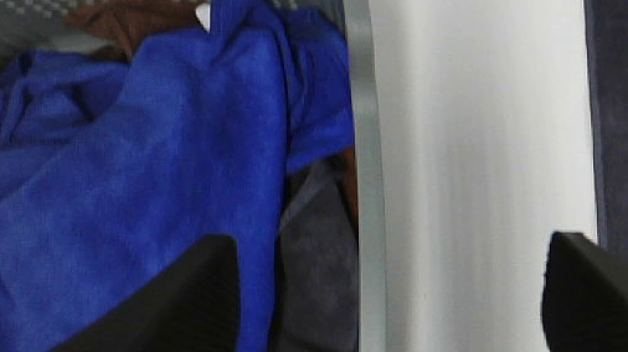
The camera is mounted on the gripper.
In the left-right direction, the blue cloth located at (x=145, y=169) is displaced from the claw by 12.1 cm left.
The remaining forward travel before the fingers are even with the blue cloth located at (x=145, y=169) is 18.2 cm.
